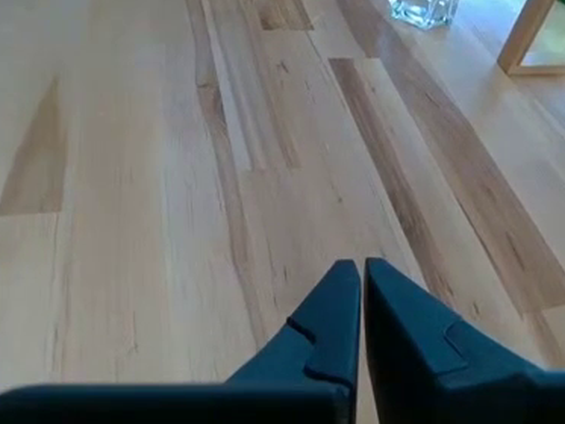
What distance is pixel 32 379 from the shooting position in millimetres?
210

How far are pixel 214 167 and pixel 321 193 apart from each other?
0.066 meters

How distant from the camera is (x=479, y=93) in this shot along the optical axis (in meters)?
0.378

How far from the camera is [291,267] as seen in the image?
0.845ft

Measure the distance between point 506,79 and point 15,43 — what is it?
37.5 centimetres

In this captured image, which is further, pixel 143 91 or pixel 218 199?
pixel 143 91

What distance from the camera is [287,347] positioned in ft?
0.219

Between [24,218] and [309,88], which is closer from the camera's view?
[24,218]

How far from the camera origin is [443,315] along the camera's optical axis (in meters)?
0.075

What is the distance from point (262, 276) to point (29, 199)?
13.1cm

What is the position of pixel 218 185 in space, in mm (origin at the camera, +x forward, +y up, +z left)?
(287, 16, 36)

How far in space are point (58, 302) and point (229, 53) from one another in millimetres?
221

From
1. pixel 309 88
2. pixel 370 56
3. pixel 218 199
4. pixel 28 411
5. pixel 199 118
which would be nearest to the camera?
pixel 28 411

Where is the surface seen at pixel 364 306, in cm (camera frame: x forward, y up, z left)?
(8.7, -1.7, -1.5)

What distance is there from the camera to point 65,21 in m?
0.371

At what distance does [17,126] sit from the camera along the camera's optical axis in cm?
29.9

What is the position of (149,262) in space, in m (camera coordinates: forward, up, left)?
(0.250, -0.025, 0.066)

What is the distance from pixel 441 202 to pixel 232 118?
0.145 metres

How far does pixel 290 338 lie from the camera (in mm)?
69

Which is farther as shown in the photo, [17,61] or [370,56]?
[370,56]

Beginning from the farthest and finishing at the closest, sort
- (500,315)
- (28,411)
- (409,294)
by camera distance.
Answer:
(500,315)
(409,294)
(28,411)

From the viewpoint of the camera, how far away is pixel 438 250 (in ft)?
0.900

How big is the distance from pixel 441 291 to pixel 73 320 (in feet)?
0.594
